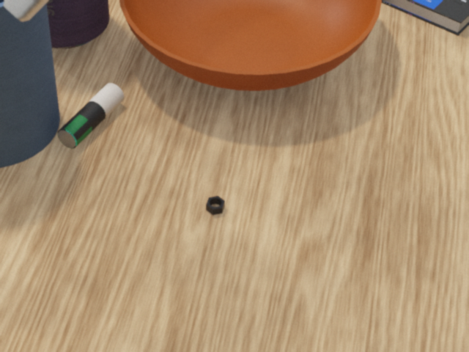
what depth is the point at (270,64) at
A rough figure will do. About 694 mm.
Which sits further from the lens, the point at (174,279) or the point at (303,54)? The point at (303,54) is the farther one.
What's the camera depth reading for the nut located at (215,202)? A rough figure will do. The camera is 609 mm from the nut located at (215,202).
Estimate the camera's range to the point at (64,300). A rough figure will do. About 559 mm.
From this vantage point, how far off is the battery located at (90,116)? A rough figure will do. It's about 640 mm away.
does the point at (136,225) sit further than 370 mm away from the lens
Return a boolean. True
Which one is farther, camera-wise: the point at (122,77) or the point at (235,251)? I'd go with the point at (122,77).
